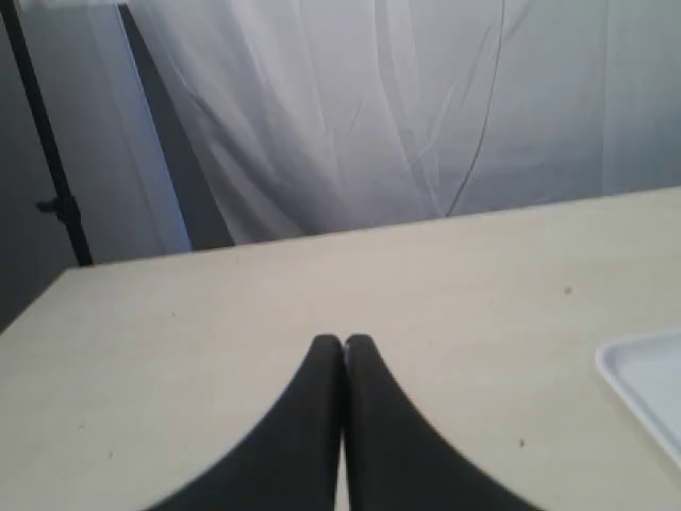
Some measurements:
How far is the dark stand pole seen at x=47, y=149 from me, looking through this camera (millimeters)? Answer in a sentence.
=> Measured from the camera, the dark stand pole seen at x=47, y=149 is 750 millimetres away.
For this image, determine the depth of the spot at pixel x=500, y=268. Measure in millimeters. Tell me briefly.
=> The spot at pixel x=500, y=268 sits 569 millimetres from the camera.
Tell me the distance between the spot at pixel x=474, y=50 and the dark stand pole seen at x=47, y=149. Measure in millimeters. Answer in a sentence.
=> distance from the spot at pixel x=474, y=50 to the dark stand pole seen at x=47, y=149 is roughly 618 millimetres
Judging by depth only, is the spot at pixel x=647, y=409 nearer to the viewer than the spot at pixel x=640, y=86? Reply YES or NO.
=> YES
Depth to the spot at pixel x=474, y=50, please. Measure in millimeters. Answer in a sentence.
=> The spot at pixel x=474, y=50 lies at roughly 739 millimetres from the camera.
